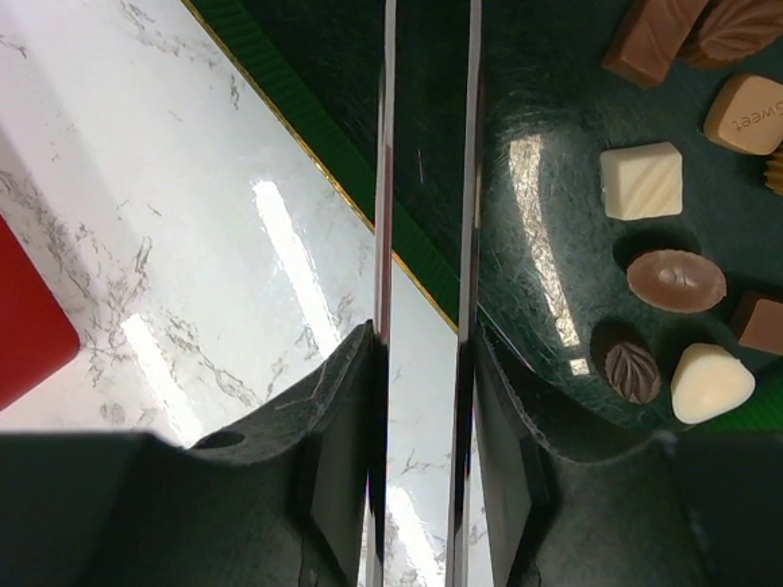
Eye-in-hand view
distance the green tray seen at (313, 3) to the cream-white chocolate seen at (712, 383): 8.5 inches
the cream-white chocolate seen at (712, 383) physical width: 1.3 inches
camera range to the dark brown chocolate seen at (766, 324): 8.2 inches
